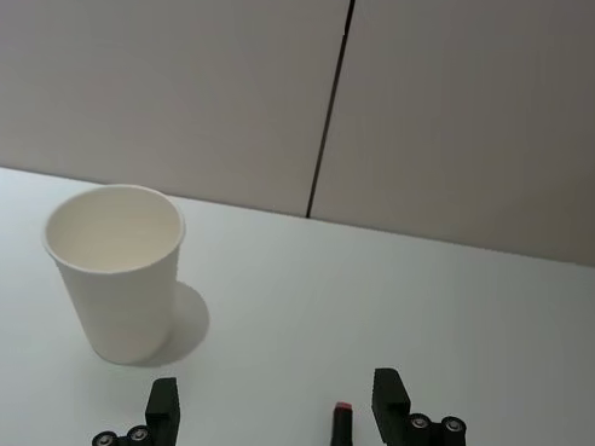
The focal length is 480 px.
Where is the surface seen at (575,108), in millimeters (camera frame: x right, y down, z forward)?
(233, -96, 420)

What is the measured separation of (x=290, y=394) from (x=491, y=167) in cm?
27.9

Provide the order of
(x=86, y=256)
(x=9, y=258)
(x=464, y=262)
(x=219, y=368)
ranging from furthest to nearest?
(x=464, y=262), (x=9, y=258), (x=219, y=368), (x=86, y=256)

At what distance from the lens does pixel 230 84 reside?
1.413 ft

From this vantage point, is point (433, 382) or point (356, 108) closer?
point (433, 382)

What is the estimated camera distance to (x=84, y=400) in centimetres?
33.4

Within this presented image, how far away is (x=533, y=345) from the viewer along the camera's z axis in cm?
44.5

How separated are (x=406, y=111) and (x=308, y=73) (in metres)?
0.093

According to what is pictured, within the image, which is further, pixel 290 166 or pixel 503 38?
pixel 290 166

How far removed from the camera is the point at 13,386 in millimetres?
333

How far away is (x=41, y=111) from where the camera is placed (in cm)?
46.0

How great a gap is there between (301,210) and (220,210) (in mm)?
85

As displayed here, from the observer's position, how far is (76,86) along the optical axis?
0.441 m

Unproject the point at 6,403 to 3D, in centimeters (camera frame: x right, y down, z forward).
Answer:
(-21.1, 13.1, 32.3)

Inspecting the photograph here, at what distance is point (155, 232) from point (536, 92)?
0.333 m

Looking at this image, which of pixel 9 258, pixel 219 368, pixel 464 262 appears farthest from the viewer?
pixel 464 262

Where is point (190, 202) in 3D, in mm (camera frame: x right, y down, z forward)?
(-115, -22, 505)

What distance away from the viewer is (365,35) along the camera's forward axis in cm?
39.8

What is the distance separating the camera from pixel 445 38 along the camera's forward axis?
395mm

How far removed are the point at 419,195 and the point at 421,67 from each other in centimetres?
12.8

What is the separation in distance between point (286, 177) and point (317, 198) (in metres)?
0.040

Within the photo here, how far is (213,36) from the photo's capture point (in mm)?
407

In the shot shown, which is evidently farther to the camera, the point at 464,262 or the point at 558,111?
the point at 464,262
